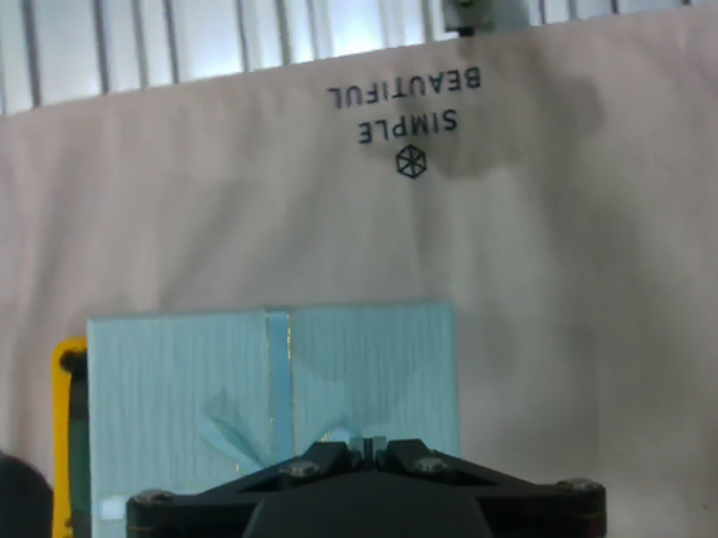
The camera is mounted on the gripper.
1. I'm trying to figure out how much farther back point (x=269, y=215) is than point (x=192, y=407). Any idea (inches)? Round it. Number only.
4
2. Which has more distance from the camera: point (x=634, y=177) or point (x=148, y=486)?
point (x=634, y=177)
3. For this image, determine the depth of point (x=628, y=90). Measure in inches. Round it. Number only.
14
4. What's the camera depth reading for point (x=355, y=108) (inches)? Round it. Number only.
15
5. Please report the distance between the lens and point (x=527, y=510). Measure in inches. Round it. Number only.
4
